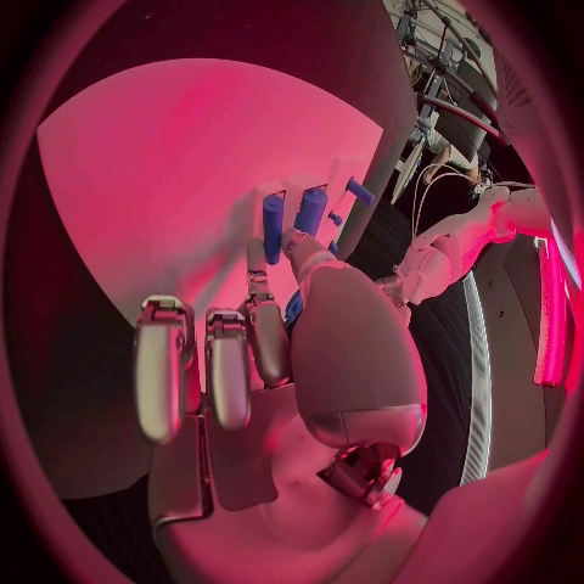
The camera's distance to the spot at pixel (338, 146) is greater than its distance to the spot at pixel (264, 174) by 4.5 centimetres.
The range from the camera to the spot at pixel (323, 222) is 23.1 centimetres.
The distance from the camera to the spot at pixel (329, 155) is 15.3 centimetres.
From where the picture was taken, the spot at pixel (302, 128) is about 10.7 centimetres away.
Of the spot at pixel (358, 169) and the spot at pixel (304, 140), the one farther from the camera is the spot at pixel (358, 169).
